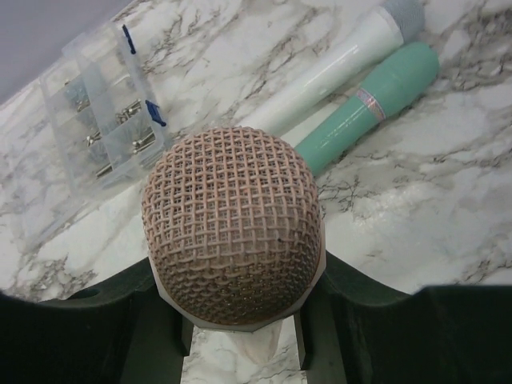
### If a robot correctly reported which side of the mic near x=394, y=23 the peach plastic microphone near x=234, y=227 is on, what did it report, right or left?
left

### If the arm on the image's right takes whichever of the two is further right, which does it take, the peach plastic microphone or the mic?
the mic

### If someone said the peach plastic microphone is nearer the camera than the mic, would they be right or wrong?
right

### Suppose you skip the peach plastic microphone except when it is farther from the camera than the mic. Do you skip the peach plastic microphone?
yes

